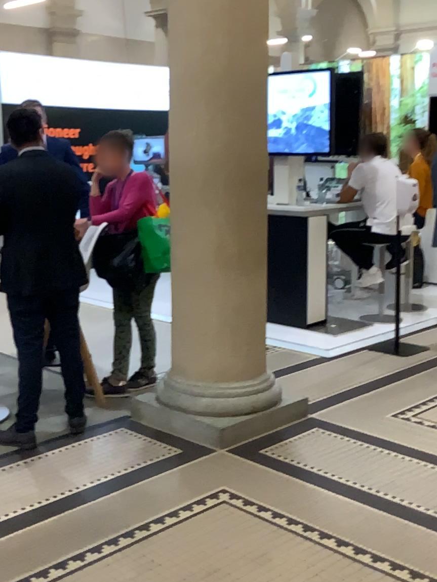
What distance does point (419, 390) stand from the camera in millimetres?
4957

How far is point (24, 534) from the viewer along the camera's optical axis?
3.18m

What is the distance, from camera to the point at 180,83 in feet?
13.3

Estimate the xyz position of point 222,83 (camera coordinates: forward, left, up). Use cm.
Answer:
(397, -2, 104)

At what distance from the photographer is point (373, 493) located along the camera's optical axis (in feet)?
11.7

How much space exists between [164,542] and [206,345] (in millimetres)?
1330

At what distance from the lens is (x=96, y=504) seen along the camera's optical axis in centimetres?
344

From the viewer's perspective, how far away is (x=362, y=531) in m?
3.23

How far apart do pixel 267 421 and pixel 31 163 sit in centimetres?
185

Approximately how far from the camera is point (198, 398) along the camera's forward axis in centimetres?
436

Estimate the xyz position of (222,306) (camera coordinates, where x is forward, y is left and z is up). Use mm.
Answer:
(4202, -17, -84)

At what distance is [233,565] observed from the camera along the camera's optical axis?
296cm

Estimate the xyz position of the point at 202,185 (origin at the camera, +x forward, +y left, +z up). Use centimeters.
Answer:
(409, 8, 54)

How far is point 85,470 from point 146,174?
1.88 meters

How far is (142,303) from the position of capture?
486cm
